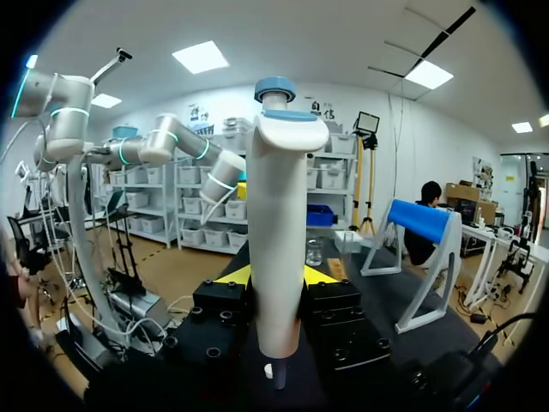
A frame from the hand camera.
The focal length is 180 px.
**From where this photo was taken, how far away is pixel (230, 133)? Reply in plain English.**
The depth at pixel (230, 133) is 2.07 metres.

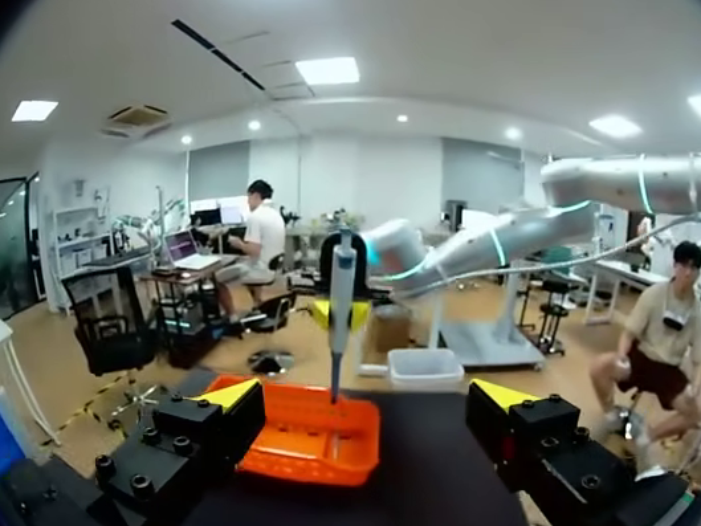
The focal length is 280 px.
**From where this photo was taken, how far away is the bin at (310, 448)? Reply in plain English.**
The depth at the bin at (310, 448) is 0.40 metres.

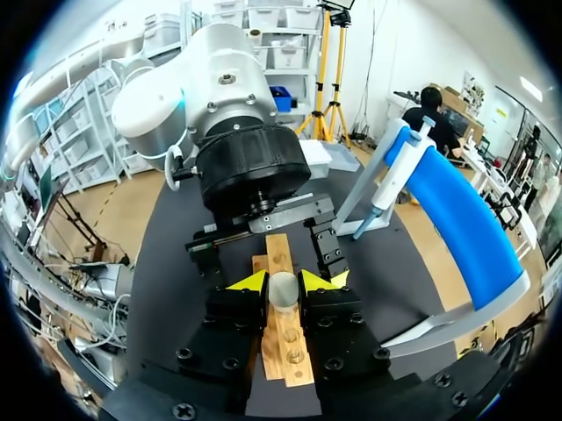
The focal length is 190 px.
**From where this photo was taken, how far away is the pipette at (392, 180)? Reply in plain English.**
The depth at the pipette at (392, 180) is 0.21 metres.

